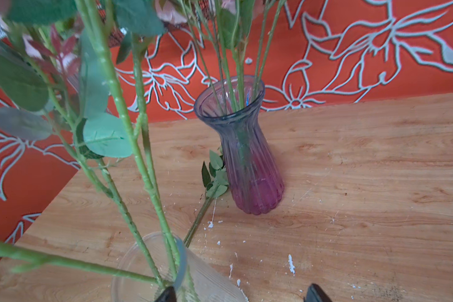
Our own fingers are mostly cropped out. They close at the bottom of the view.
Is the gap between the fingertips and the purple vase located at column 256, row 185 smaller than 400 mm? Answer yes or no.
Yes
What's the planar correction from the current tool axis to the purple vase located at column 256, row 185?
28 mm to the right, 87 mm down
